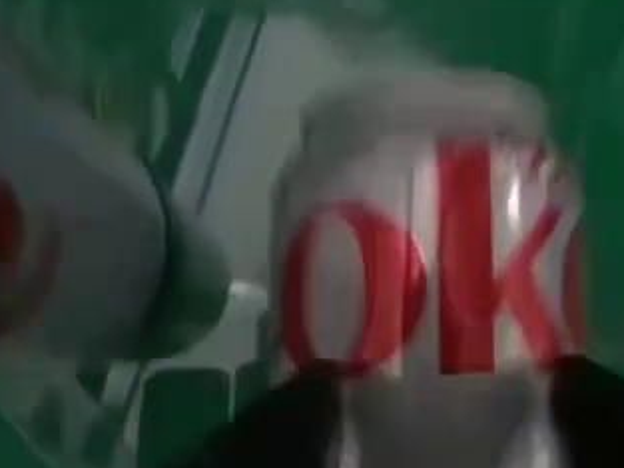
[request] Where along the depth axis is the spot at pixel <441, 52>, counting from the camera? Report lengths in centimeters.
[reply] 19.0
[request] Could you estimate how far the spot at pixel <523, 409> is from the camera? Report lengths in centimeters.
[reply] 10.6
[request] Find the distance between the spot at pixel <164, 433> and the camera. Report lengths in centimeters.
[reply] 17.4
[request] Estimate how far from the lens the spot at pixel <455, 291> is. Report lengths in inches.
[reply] 4.3
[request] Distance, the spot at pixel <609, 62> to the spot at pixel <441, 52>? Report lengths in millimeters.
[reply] 50
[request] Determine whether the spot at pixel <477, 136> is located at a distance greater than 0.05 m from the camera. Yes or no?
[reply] Yes.
